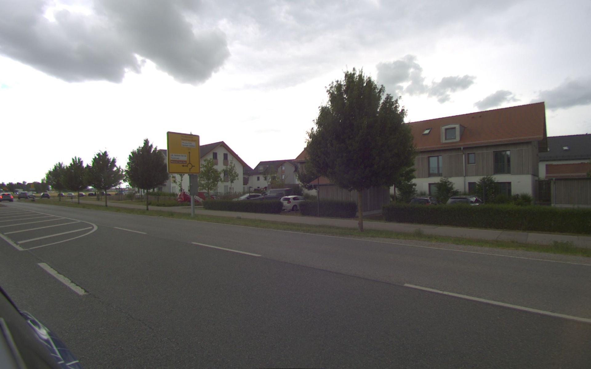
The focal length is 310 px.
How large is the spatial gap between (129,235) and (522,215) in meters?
17.3

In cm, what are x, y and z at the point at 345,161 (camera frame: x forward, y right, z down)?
(1274, 227, -89)

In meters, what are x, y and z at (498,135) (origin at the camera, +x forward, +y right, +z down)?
(29.19, 19.69, -4.43)

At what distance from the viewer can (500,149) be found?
2871 centimetres

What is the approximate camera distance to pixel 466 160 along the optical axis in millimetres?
30603

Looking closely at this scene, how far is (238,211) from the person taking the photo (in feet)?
97.0

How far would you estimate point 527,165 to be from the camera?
1079 inches

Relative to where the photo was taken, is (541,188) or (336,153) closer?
(336,153)

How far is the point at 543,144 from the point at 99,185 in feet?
170

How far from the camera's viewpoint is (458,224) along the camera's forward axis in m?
16.8

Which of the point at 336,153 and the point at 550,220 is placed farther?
the point at 550,220

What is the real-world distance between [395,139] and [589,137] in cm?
5737

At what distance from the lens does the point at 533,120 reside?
28749 mm

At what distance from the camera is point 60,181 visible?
45363 mm

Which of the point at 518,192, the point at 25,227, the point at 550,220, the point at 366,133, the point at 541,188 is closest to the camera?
the point at 366,133

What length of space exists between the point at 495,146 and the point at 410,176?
12412mm

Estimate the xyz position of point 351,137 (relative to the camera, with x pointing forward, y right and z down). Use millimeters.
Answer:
(12637, 2476, -1841)

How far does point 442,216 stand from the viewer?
56.9 feet

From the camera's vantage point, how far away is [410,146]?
13188 mm

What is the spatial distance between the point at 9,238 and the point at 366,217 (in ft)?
63.1

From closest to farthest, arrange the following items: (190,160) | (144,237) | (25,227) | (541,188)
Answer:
(144,237), (25,227), (190,160), (541,188)

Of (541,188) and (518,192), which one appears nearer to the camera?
(518,192)

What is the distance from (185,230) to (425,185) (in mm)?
28532
